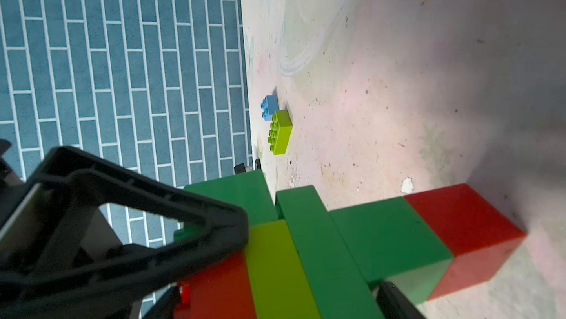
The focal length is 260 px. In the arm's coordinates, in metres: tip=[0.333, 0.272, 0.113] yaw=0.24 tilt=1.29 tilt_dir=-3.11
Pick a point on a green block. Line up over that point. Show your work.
Green block: pixel (398, 251)
Spot straight below the gripper: (277, 293)
Offset right in the picture: about 0.006 m
Offset up in the picture: about 0.012 m
Picture right, in the arm's axes = (cos(yaw), sin(yaw)) = (cos(0.24), sin(0.24)) = (0.971, 0.238)
Picture up, in the arm's axes = (-sin(yaw), cos(yaw)) = (-0.238, 0.971)
Move = offset right * picture right + offset up * picture up = 0.006 * (0.971, 0.238) + 0.012 * (-0.238, 0.971) = (0.003, 0.013) m
New position = tip + move = (0.333, 0.272) + (0.003, 0.013) = (0.336, 0.285) m
Distance to move = sqrt(0.003^2 + 0.013^2) = 0.013 m
Lined up to begin with (within 0.02 m)? 0.013 < 0.02, so yes
